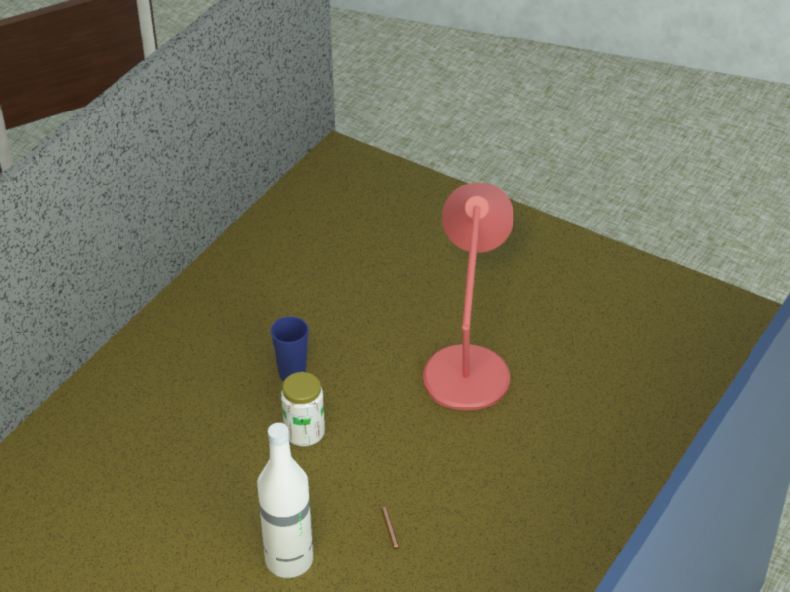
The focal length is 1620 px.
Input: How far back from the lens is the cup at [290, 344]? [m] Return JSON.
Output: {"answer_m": 2.74}
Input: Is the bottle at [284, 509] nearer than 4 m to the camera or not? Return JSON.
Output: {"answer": true}
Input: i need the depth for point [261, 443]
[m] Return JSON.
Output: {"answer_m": 2.72}
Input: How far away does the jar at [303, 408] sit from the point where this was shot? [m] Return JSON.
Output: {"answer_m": 2.64}
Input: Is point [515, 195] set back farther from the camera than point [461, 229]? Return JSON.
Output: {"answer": true}
